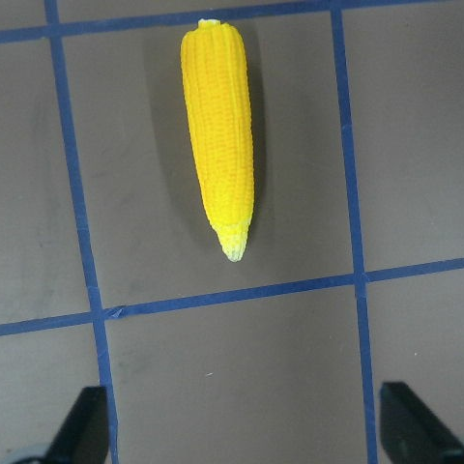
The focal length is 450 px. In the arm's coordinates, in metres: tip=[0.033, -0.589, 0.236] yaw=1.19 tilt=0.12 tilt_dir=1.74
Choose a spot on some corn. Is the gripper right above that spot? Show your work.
Corn: at (213, 62)
Going straight down, the gripper lands at: (197, 288)
Error right in the picture: about 0.012 m
Error up in the picture: about 0.177 m
Picture right, in the arm's axes = (cos(yaw), sin(yaw)) = (cos(1.19), sin(1.19)) = (0.372, 0.928)
Picture up, in the arm's axes = (-sin(yaw), cos(yaw)) = (-0.928, 0.372)
Move = error right * picture right + error up * picture up = 0.012 * (0.372, 0.928) + 0.177 * (-0.928, 0.372) = (-0.160, 0.077) m
New position = tip + move = (0.033, -0.589) + (-0.160, 0.077) = (-0.127, -0.512) m
Length of the move = sqrt((-0.160)^2 + 0.077^2) = 0.178 m
Lined up (within 0.02 m)? 0.178 >= 0.02, so no
